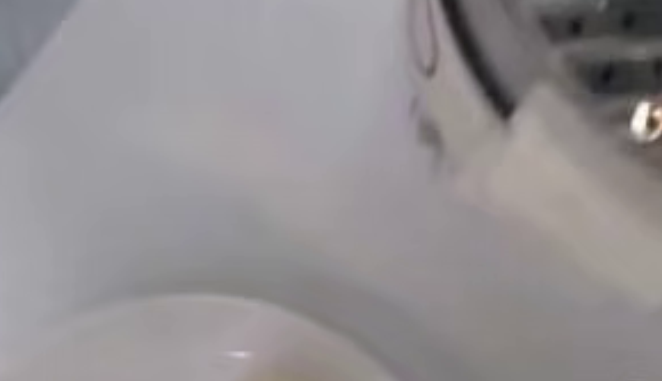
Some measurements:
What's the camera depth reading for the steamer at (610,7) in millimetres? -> 325
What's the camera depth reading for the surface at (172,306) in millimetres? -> 432
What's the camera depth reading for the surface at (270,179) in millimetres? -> 461
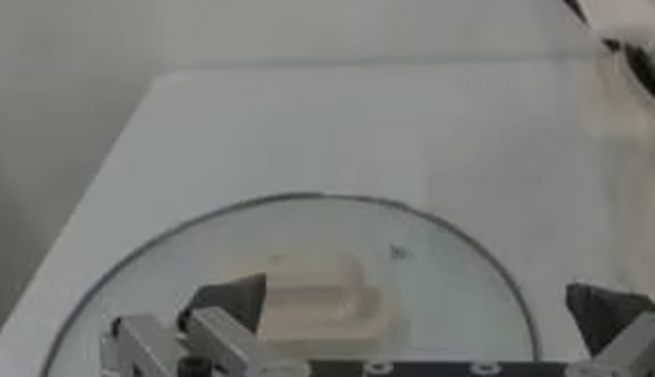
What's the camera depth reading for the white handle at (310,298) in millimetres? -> 425
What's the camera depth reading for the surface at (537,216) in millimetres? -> 538
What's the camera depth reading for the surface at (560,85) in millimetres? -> 676
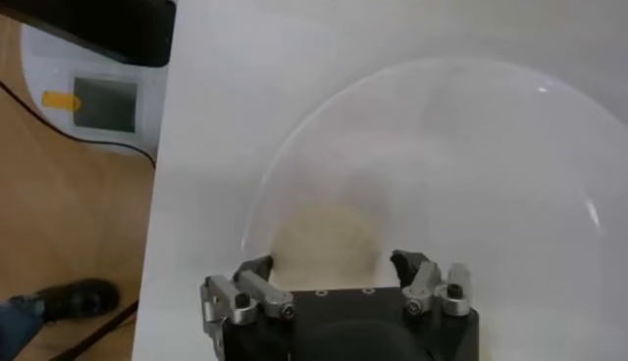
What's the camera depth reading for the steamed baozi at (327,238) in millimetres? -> 234
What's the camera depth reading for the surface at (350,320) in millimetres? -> 143
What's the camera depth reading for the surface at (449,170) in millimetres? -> 251
